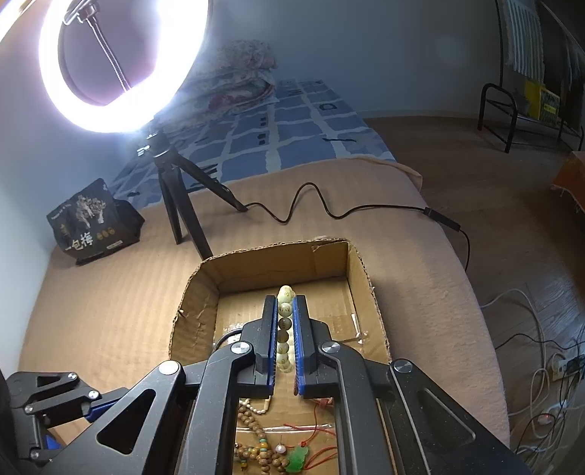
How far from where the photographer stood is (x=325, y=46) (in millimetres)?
1025

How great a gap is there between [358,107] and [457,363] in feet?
5.032

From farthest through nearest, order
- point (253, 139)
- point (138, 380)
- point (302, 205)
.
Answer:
point (253, 139) → point (302, 205) → point (138, 380)

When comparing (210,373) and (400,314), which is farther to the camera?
(400,314)

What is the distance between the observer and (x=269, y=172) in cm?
47.2

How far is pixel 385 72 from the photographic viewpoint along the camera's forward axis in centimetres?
112.0

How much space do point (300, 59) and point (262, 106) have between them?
567 mm

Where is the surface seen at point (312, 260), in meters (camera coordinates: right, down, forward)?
(0.020, 0.023, 0.240)

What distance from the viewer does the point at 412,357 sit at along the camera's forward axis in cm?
18.6

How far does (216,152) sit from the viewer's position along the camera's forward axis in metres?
0.628

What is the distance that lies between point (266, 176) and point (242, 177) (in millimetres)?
70

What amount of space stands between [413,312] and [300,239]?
0.572 feet

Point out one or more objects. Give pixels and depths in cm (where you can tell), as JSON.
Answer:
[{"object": "cream bead bracelet", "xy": [285, 293]}, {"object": "green pendant", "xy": [298, 454]}, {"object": "brown wooden bead string", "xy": [259, 448]}, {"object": "power strip", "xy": [554, 369]}, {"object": "shallow cardboard box", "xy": [251, 263], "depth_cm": 24.1}, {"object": "black tripod", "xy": [175, 202], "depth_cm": 26.3}]

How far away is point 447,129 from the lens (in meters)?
1.138

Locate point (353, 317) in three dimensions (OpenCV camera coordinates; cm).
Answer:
(6.1, 8.0, 22.0)

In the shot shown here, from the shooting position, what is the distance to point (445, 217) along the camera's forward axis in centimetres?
29.8

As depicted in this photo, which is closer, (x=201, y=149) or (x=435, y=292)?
(x=435, y=292)

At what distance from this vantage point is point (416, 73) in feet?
3.583
